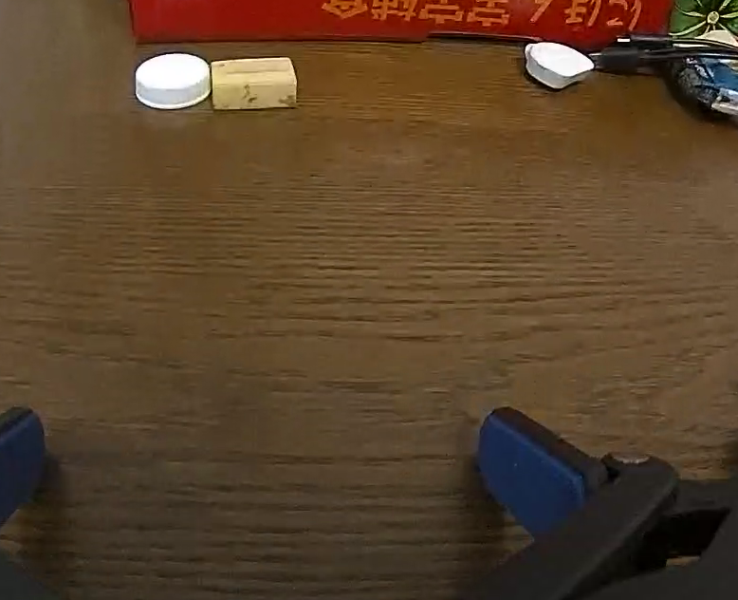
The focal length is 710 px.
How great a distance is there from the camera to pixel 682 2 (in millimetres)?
299

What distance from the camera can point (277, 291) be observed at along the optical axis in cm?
19.2

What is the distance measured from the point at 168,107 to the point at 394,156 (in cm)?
8.6

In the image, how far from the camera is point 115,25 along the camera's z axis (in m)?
0.30

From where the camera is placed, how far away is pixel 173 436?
0.16 metres

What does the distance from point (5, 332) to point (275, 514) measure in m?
0.09

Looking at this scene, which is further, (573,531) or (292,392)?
(292,392)

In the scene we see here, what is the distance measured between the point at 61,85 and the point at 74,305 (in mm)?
125

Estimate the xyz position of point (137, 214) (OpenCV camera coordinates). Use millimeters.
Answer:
(-71, -26, 207)

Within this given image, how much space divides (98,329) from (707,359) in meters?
0.17

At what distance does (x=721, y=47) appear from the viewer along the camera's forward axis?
0.30m

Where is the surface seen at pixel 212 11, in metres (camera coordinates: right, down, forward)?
(-0.064, -0.122, 0.277)

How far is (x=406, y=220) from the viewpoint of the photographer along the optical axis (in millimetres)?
217

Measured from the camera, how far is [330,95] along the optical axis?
264 millimetres

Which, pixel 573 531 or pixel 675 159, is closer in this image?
pixel 573 531

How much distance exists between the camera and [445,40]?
0.31 m

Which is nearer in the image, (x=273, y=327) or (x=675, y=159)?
(x=273, y=327)
